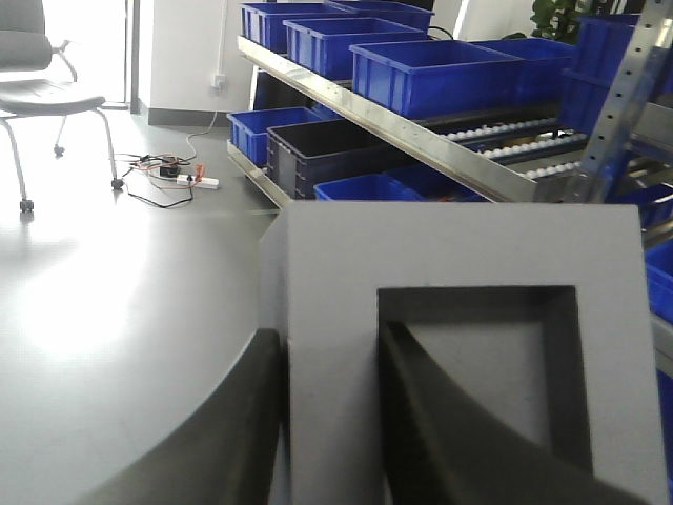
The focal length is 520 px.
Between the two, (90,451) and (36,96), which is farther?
(36,96)

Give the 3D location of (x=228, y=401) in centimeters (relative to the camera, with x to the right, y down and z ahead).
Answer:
(-1.6, 2.8, 8.5)

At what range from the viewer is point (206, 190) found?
2.650 meters

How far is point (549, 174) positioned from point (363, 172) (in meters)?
0.965

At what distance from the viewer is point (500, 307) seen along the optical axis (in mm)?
138

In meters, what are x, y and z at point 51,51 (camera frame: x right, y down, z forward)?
(-1.284, -0.840, 2.453)

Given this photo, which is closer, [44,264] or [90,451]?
[90,451]

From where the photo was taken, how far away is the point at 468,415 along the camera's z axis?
0.266 ft

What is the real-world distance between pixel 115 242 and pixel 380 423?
85.10 inches

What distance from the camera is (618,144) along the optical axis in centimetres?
116.9

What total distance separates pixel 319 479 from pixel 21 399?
152.6 centimetres

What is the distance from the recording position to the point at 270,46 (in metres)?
2.262

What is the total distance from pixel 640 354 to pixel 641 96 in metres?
1.206

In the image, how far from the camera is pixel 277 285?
0.131 m

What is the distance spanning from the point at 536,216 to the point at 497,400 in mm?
48

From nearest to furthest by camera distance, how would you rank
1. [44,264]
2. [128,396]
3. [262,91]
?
[128,396], [44,264], [262,91]

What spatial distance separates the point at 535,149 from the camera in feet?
4.859

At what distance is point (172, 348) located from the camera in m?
1.616

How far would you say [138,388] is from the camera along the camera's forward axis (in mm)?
1453

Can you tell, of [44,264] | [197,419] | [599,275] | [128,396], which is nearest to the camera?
[197,419]

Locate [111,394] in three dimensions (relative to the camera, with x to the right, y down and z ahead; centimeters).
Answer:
(-57.9, 44.7, 142.3)

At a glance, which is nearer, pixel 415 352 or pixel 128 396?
pixel 415 352

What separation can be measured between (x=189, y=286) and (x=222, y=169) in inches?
45.33
